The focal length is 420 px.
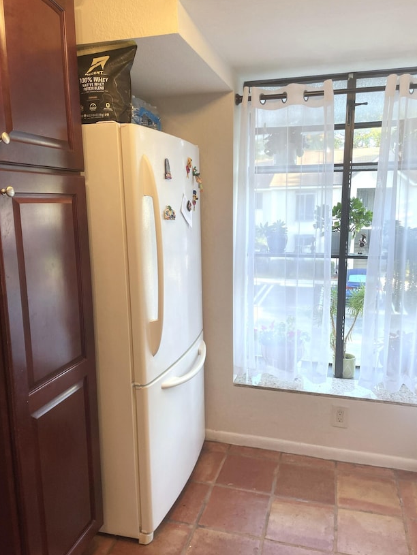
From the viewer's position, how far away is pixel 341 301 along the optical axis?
2.36 meters

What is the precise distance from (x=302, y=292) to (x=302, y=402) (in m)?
0.64

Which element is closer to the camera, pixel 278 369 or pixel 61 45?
pixel 61 45

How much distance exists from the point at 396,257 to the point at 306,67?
3.46 ft

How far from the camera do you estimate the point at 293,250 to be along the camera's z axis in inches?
87.0

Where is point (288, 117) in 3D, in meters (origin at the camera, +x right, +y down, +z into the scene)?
(0.40, -0.81, 2.11)

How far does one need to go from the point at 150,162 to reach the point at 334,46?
102 centimetres

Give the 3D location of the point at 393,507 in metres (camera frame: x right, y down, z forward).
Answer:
(0.88, 1.09, 1.97)

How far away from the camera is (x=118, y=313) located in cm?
161

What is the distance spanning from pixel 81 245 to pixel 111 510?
44.7 inches

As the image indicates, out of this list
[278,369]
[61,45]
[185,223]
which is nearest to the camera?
[61,45]

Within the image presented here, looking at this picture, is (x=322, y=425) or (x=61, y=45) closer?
(x=61, y=45)

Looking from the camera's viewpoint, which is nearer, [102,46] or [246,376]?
[102,46]

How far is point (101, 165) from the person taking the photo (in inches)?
59.9

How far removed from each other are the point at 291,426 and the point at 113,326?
132 cm

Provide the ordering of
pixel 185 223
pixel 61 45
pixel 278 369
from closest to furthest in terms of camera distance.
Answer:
pixel 61 45 → pixel 185 223 → pixel 278 369

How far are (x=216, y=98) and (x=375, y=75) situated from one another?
2.59 feet

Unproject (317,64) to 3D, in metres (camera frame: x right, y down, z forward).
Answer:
(0.54, -1.06, 2.08)

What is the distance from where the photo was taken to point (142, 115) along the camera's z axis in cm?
187

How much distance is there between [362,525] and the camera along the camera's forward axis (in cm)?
187

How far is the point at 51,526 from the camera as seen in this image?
1.41 metres

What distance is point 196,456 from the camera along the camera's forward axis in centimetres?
224

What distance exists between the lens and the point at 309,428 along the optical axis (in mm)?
2359
